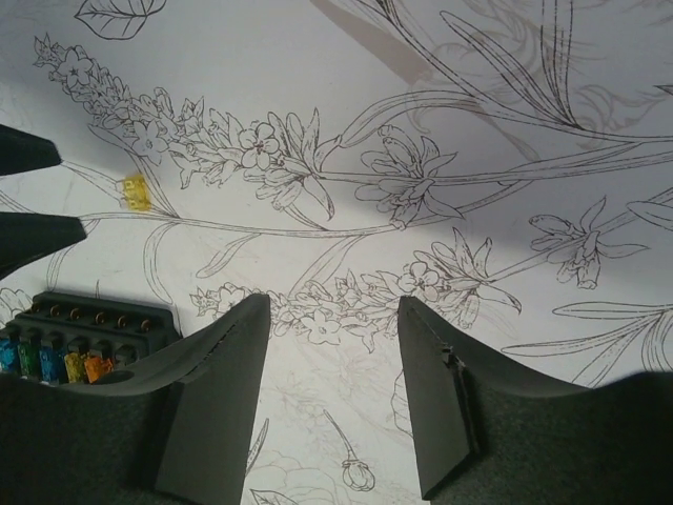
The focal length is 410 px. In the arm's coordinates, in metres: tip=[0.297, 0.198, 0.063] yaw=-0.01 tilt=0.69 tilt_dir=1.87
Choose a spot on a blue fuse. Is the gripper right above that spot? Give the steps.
Blue fuse: pixel (53, 349)
Where the gripper would land: (356, 266)
Offset right in the picture ≈ -0.163 m
Offset up in the picture ≈ -0.050 m
Picture right, in the arm's axes = (cos(yaw), sin(yaw)) = (cos(-0.01), sin(-0.01)) = (1.000, -0.010)
Picture up, in the arm's axes = (-sin(yaw), cos(yaw)) = (0.010, 1.000)
Move = offset right * picture right + offset up * picture up = -0.163 * (1.000, -0.010) + (-0.050) * (0.010, 1.000) = (-0.164, -0.048) m
Target = tip + move = (0.297, 0.198) + (-0.164, -0.048) = (0.133, 0.150) m
Distance to move = sqrt((-0.164)^2 + (-0.048)^2) = 0.171 m
Lined up (within 0.02 m)? 0.171 >= 0.02, so no
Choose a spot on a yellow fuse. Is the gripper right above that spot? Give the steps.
Yellow fuse: pixel (137, 194)
Where the gripper would land: (356, 266)
Offset right in the picture ≈ -0.120 m
Offset up in the picture ≈ 0.034 m
Picture right, in the arm's axes = (cos(yaw), sin(yaw)) = (cos(-0.01), sin(-0.01)) = (1.000, -0.010)
Picture up, in the arm's axes = (-sin(yaw), cos(yaw)) = (0.010, 1.000)
Move = offset right * picture right + offset up * picture up = -0.120 * (1.000, -0.010) + 0.034 * (0.010, 1.000) = (-0.120, 0.035) m
Target = tip + move = (0.297, 0.198) + (-0.120, 0.035) = (0.177, 0.233) m
Distance to move = sqrt((-0.120)^2 + 0.035^2) = 0.125 m
Lined up (within 0.02 m)? 0.125 >= 0.02, so no
